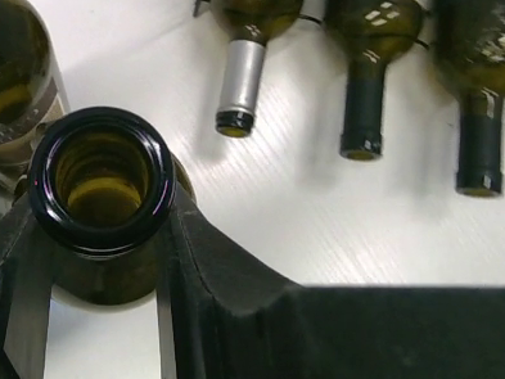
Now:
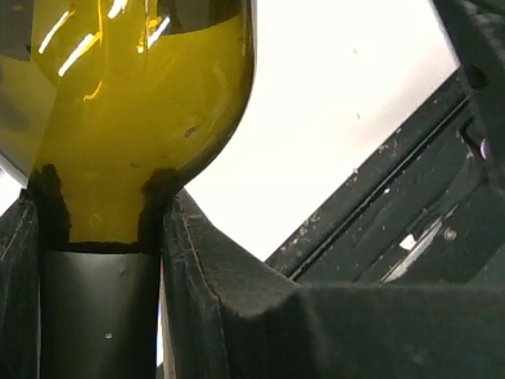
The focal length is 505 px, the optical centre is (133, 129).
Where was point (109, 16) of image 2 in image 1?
out of view
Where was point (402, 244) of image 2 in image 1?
out of view
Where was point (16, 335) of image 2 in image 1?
on the gripper
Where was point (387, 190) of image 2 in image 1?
out of view
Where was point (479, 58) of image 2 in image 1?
moved
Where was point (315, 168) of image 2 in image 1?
out of view
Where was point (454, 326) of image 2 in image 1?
on the gripper
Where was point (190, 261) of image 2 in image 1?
on the gripper
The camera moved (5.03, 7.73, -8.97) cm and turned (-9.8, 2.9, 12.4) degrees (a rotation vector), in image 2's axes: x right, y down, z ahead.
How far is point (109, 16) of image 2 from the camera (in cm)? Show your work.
Same point in image 1: out of view, so can't triangulate
Depth ≈ 10.2 cm
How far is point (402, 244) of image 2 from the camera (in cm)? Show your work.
Same point in image 1: out of view, so can't triangulate
Depth ≈ 49.9 cm
